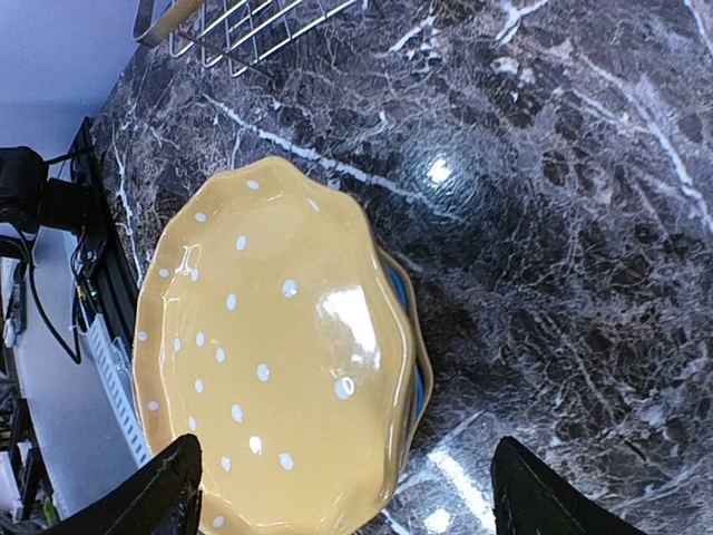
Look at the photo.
How far away from the viewer does the surface at (567, 309) sit, in millimeters? -> I'd say 161 mm.
Given the surface at (440, 321) and the surface at (113, 157), return the one closer to the camera. -> I'd say the surface at (440, 321).
Distance of the surface at (514, 336) from camera < 75 mm? Yes or no? -> no
Is the surface at (535, 287) nearer to the camera than the surface at (199, 103), or the other way round? -> The surface at (535, 287) is nearer the lens.
I want to know how far the surface at (514, 336) is from the surface at (199, 103). Measure in millimeters. -> roughly 330 mm
Camera distance of the surface at (152, 480), in millimeters? -> The depth is 67 mm.
What's the as-the-crow-flies distance from the surface at (567, 309) to the surface at (152, 480), in millimeters? -> I'd say 177 mm.
